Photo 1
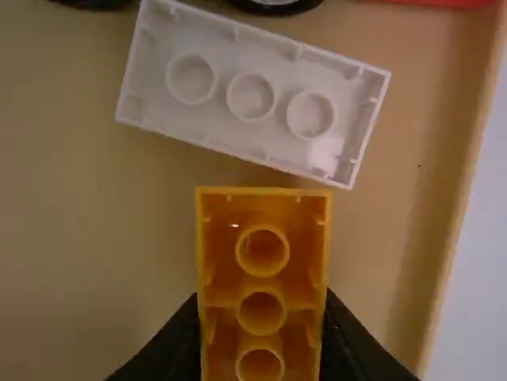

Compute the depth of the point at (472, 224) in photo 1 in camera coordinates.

The camera is 10.1 cm from the point at (472, 224) in photo 1.

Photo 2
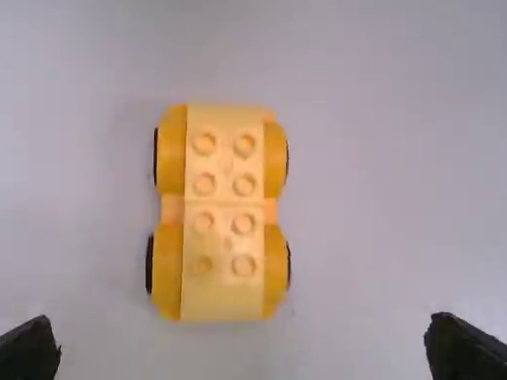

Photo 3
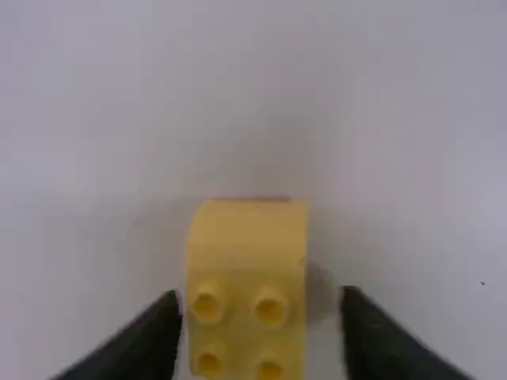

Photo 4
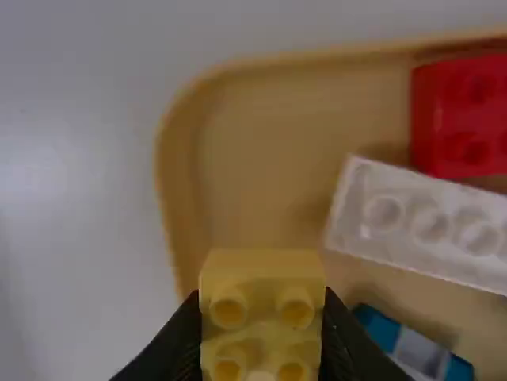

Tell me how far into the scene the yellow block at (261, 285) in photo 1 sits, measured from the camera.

The depth is 7.8 cm.

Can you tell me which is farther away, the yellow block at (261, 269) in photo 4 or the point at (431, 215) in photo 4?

The farther one is the point at (431, 215) in photo 4.

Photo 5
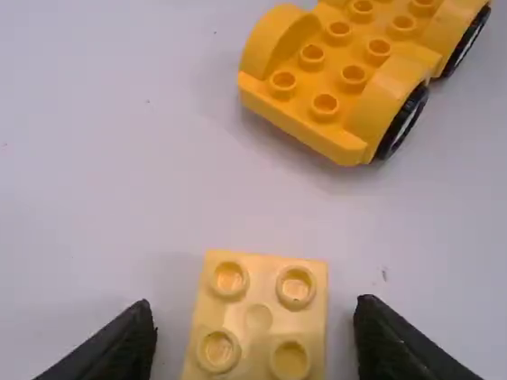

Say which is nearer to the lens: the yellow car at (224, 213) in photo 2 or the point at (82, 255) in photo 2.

The yellow car at (224, 213) in photo 2 is the nearer one.

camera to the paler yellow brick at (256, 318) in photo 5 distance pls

8.4 cm, roughly.

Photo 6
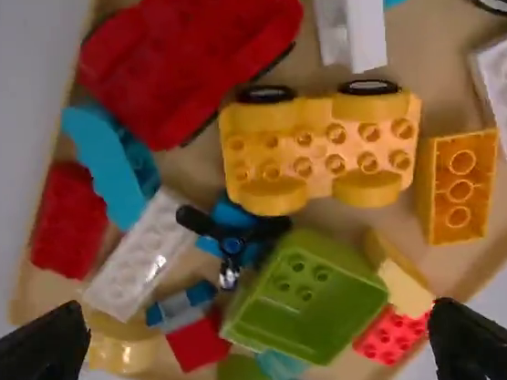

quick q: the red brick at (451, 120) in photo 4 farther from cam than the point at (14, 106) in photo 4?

Nope.

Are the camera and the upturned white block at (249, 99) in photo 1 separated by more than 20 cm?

Nope.

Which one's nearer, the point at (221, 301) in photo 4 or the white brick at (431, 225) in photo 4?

The point at (221, 301) in photo 4 is closer.

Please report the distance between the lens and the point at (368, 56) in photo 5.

Maybe 12.0 cm.

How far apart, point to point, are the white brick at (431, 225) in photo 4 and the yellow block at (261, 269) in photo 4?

About 6.3 cm apart.

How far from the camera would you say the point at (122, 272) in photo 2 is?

Approximately 17.7 cm.

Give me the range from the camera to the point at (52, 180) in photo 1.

About 9.8 cm from the camera.

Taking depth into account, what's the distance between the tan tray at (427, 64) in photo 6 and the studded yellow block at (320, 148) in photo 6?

It comes to 7.2 cm.

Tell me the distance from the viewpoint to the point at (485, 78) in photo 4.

Somewhere near 8.6 cm.

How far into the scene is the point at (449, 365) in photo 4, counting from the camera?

Maybe 11.4 cm.

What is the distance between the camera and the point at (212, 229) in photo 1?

8.2 cm.

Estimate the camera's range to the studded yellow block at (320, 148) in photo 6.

Depth: 17.2 cm.

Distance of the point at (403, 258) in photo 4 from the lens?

10.9 cm or so.

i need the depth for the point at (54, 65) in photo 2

The depth is 18.6 cm.

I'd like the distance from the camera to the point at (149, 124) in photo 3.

Maybe 9.9 cm.

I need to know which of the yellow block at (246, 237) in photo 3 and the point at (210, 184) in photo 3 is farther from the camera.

Farther: the point at (210, 184) in photo 3

